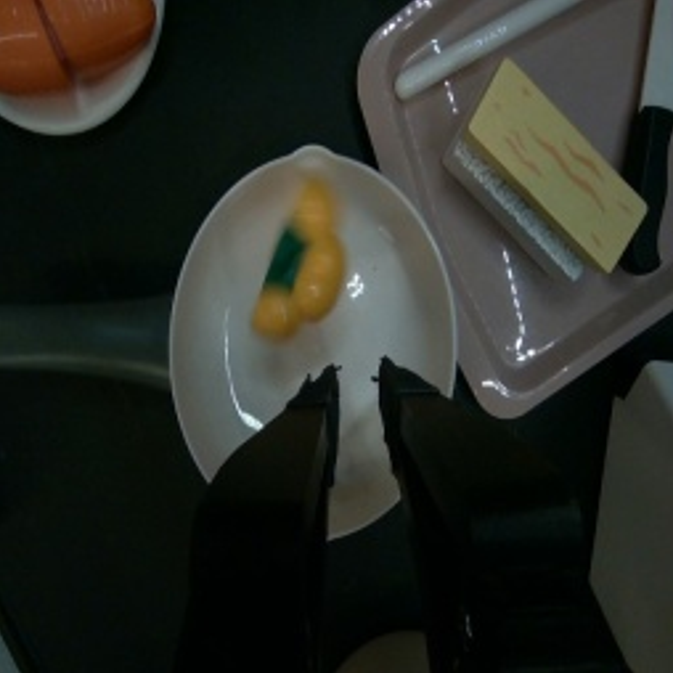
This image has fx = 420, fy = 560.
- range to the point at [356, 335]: 18.2 centimeters
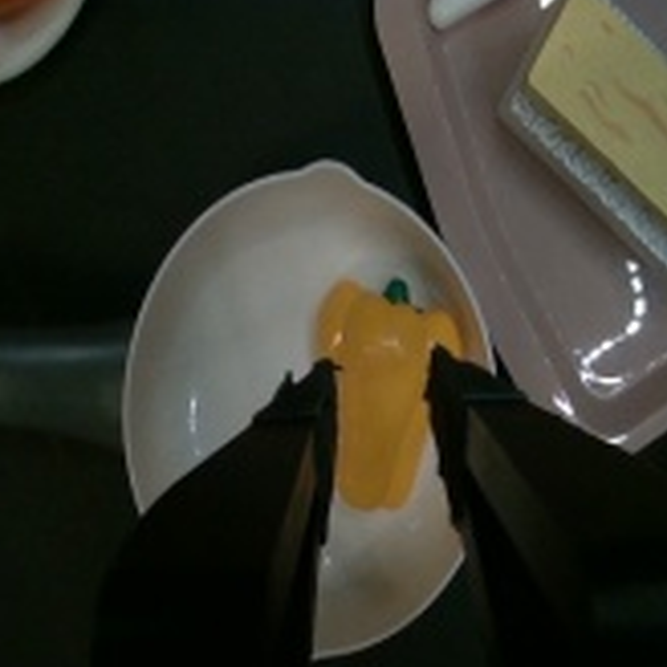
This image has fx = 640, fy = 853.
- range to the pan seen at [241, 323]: 21.4 centimeters
